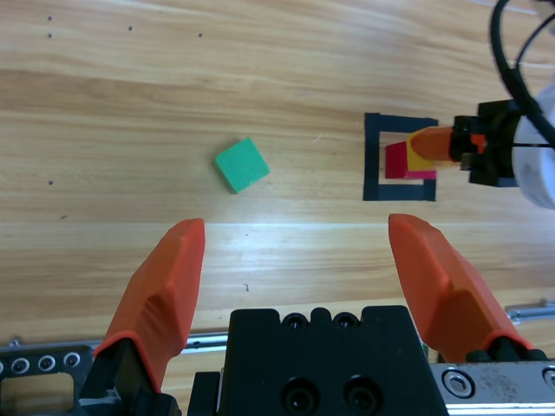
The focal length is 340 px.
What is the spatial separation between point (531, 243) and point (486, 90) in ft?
0.720

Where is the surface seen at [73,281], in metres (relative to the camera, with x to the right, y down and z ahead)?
(-0.195, 0.068, 0.325)

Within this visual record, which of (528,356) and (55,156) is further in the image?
(55,156)

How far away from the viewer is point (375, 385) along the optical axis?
63mm

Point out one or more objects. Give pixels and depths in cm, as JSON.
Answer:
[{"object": "tape square", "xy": [373, 165], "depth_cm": 40.3}, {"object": "green cube", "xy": [241, 165], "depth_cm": 32.2}]

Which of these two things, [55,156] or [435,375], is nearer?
[435,375]

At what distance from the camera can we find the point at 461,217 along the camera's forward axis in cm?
43.7

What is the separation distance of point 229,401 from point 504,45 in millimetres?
552

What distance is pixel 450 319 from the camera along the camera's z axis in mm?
95

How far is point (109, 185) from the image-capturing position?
0.331 m

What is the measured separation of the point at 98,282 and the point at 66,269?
31 millimetres

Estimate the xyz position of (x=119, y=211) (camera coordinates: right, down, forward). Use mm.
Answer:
(-155, 0, 334)

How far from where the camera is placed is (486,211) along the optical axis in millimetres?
447

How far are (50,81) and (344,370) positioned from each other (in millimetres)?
368

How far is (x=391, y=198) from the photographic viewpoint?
16.15 inches

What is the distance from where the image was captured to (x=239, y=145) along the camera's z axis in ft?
1.056

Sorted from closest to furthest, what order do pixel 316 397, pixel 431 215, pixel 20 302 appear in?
pixel 316 397
pixel 20 302
pixel 431 215

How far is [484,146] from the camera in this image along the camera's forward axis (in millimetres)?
275
